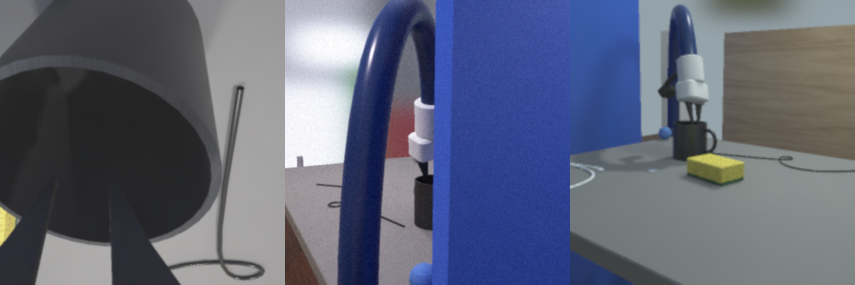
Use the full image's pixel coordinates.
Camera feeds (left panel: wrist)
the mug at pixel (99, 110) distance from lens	19.1 cm
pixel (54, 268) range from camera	36.3 cm
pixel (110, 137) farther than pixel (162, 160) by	2.8 cm
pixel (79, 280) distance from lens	37.8 cm
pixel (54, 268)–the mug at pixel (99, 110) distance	26.2 cm
